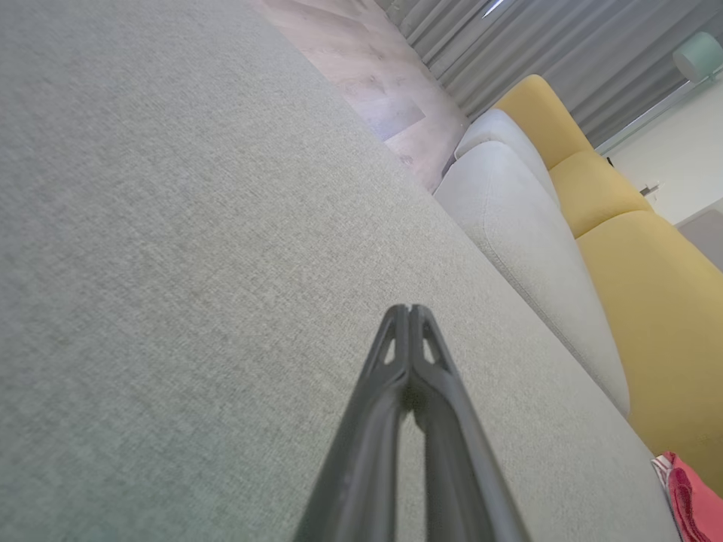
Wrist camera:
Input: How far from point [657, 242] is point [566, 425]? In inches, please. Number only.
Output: 46.9
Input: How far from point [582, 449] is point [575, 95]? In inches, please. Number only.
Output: 141.1
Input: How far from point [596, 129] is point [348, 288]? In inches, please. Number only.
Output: 147.5
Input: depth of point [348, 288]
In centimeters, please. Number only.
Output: 21.2
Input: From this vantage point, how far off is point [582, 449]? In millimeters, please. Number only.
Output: 295
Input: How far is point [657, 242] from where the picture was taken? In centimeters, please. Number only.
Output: 112.9
